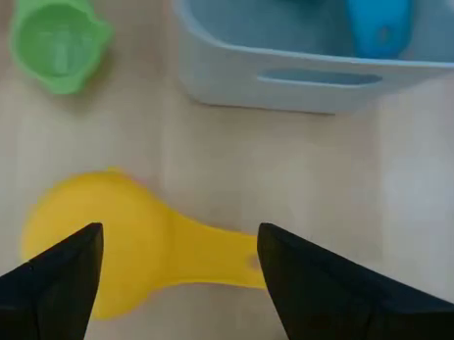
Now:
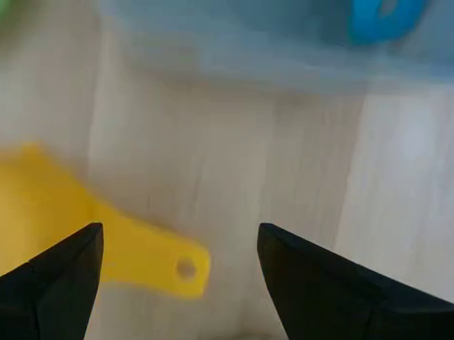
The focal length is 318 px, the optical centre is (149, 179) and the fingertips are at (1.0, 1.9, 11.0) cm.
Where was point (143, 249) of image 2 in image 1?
[214, 247]
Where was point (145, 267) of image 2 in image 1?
[218, 263]
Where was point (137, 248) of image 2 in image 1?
[209, 247]
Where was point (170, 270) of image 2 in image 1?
[242, 265]
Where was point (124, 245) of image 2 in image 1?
[197, 245]
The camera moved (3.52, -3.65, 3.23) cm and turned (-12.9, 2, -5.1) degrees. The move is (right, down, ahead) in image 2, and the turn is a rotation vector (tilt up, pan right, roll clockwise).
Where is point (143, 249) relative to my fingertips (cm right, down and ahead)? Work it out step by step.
Same point in image 1: (214, 247)
Lens distortion: small
Corrected for the turn = (214, 247) rotated by (12.9, -2, 5.1) degrees = (198, 179)
Disparity in y = 179 - 249 = -70 px
Pixels from centre = 179 - 179 = 0 px
Depth = (focal length * move down - pixels from centre * move ahead) / disparity = (318 * (-3.65) - 0 * 3.23) / (-70) = (-1160.7 - 0) / (-70) = -1160.7 / (-70) = 16.6 cm
Right of the camera = (x - centre x) * depth / focal length = (143 - 149) * 16.6 / 318 = -0.3 cm
Down from the camera = (y - centre y) * depth / focal length = (249 - 179) * 16.6 / 318 = 3.7 cm
From the fingertips = (right, down, depth) - fingertips = (-0.3, 3.7, 16.6) - (1.0, 1.9, 11.0) = (-1.3, 1.8, 5.6) cm
Between the fingers? no
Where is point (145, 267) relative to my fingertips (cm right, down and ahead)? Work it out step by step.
Same point in image 1: (218, 263)
Lens distortion: small
Corrected for the turn = (218, 263) rotated by (12.9, -2, 5.1) degrees = (200, 194)
Disparity in y = 194 - 267 = -73 px
Pixels from centre = 194 - 179 = 15 px
Depth = (focal length * move down - pixels from centre * move ahead) / disparity = (318 * (-3.65) - 15 * 3.23) / (-73) = (-1160.7 - 48.45) / (-73) = -1209.15 / (-73) = 16.6 cm
Right of the camera = (x - centre x) * depth / focal length = (145 - 149) * 16.6 / 318 = -0.2 cm
Down from the camera = (y - centre y) * depth / focal length = (267 - 179) * 16.6 / 318 = 4.6 cm
From the fingertips = (right, down, depth) - fingertips = (-0.2, 4.6, 16.6) - (1.0, 1.9, 11.0) = (-1.2, 2.7, 5.6) cm
Between the fingers? no
